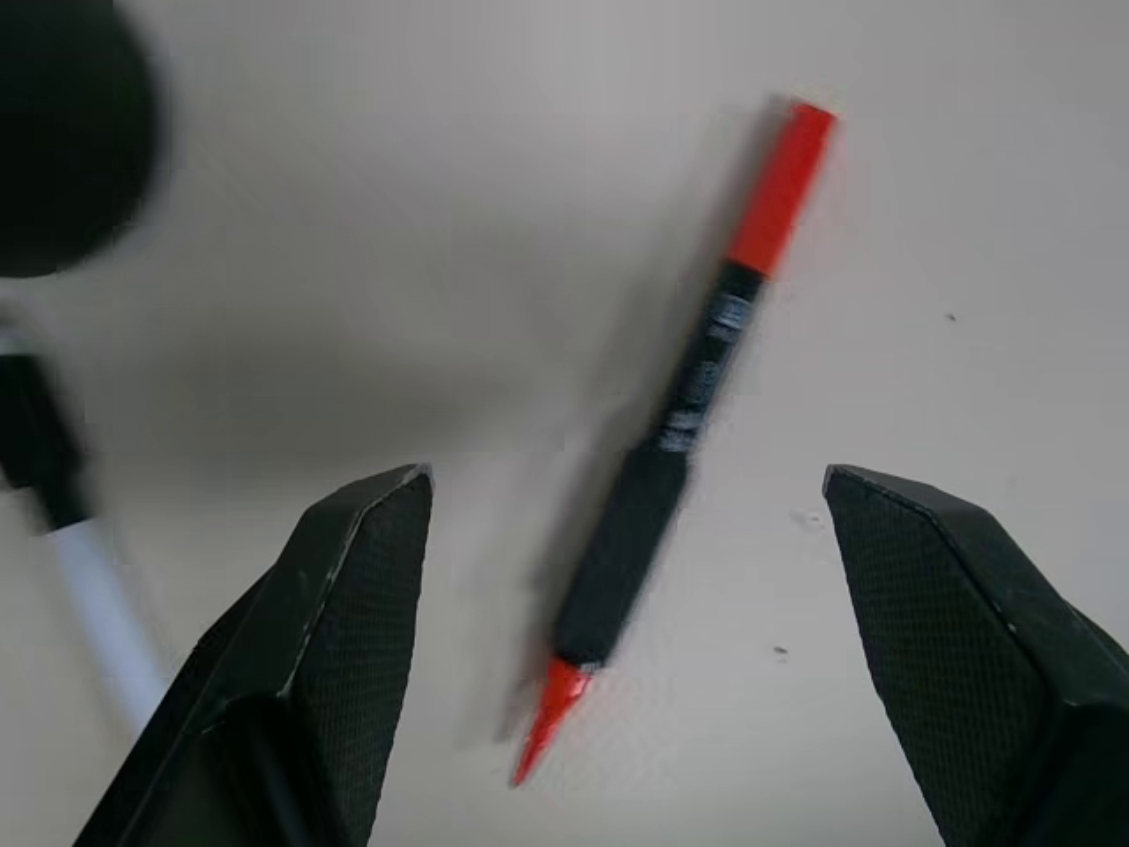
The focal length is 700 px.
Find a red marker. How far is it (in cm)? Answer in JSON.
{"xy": [648, 486], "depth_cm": 13.4}
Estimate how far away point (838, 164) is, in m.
0.135
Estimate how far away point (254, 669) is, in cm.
6.0
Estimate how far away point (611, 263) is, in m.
0.136
